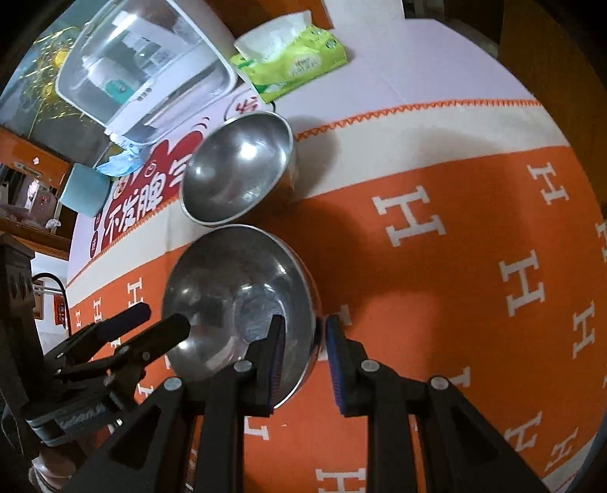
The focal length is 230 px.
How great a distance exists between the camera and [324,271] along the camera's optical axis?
0.18m

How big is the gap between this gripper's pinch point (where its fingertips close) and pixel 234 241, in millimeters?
70

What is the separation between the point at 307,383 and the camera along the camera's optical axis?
0.548 feet

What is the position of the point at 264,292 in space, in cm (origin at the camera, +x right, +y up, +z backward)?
(-2.8, -2.3, -16.1)

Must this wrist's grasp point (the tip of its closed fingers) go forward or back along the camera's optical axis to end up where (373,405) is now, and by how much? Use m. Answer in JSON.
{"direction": "back", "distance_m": 0.070}

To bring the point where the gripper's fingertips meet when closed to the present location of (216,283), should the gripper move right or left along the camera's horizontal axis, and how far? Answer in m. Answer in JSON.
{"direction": "left", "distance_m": 0.066}

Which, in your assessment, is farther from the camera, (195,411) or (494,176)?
(494,176)

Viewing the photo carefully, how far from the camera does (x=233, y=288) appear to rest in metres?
0.16

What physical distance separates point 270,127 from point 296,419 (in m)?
0.25

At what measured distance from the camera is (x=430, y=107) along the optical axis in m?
0.18

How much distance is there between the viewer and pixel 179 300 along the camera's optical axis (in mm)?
151

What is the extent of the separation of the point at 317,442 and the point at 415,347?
4.53 inches

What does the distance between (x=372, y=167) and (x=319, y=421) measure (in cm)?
22.1

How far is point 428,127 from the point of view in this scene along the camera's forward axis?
0.571 ft

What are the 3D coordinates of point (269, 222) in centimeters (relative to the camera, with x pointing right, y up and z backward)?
(-3.2, 3.5, -20.7)

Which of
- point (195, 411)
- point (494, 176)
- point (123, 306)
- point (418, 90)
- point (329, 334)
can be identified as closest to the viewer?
point (195, 411)

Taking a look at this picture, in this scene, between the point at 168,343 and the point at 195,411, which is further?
the point at 168,343

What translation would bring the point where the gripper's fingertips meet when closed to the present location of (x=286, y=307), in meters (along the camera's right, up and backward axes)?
(-0.013, 0.005, -0.024)

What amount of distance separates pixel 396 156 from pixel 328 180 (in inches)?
2.62

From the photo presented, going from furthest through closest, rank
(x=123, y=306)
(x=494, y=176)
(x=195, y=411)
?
(x=123, y=306), (x=494, y=176), (x=195, y=411)

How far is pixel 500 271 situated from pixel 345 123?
20.0cm

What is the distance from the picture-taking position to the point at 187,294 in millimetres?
154

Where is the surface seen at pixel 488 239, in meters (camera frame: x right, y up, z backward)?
(0.146, 0.017, -0.141)

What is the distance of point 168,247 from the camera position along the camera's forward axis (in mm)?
251

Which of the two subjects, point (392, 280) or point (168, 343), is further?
point (392, 280)

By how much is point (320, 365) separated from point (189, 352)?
10.0 centimetres

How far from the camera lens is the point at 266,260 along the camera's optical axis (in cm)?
14.9
